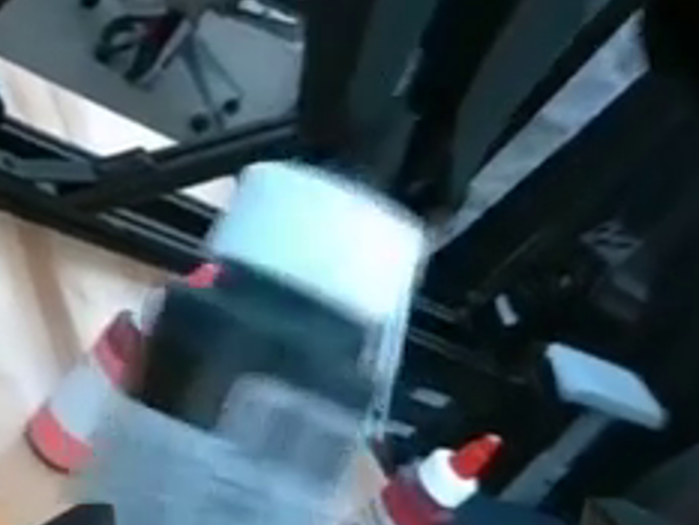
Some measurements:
When you look at this picture and think about how far things are from the camera, which would you say is nearer, the spot at pixel (31, 469) or the spot at pixel (427, 154)?
spot at pixel (427, 154)
So how far away from us is the spot at pixel (202, 379) in this picture, in cm? Number only.
12.1
Taking 31 cm as the threshold, is the spot at pixel (670, 7) beyond it from the camera? Write 1 for yes and 0 for no.
0
Can you tell me which is farther away, the spot at pixel (598, 259) or the spot at pixel (241, 154)?
spot at pixel (598, 259)
